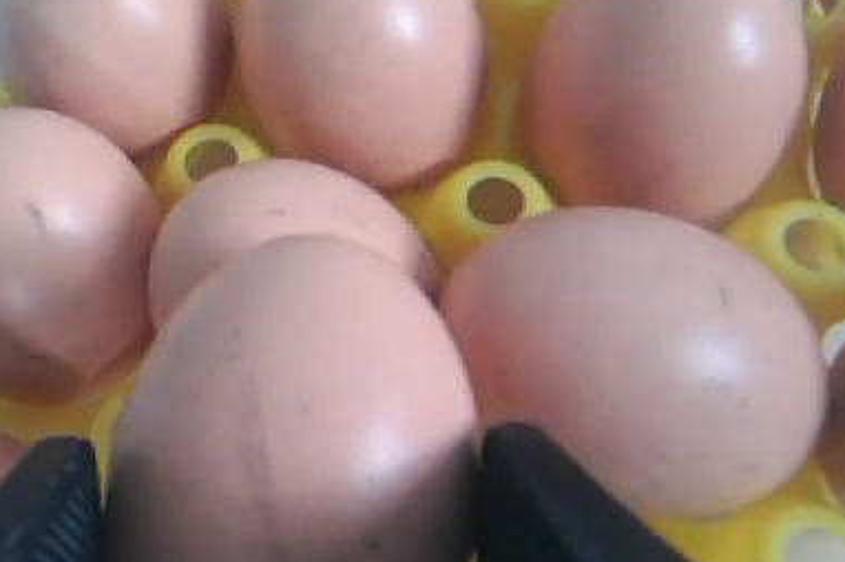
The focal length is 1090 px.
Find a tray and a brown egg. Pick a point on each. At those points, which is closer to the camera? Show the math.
Tray: at (489, 193), depth ≈ 17.9 cm
Brown egg: at (297, 485), depth ≈ 10.3 cm
Compare the depths: 10.3 < 17.9
Answer: brown egg
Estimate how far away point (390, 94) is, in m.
0.171
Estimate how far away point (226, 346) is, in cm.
11.0
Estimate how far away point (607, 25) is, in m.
0.166
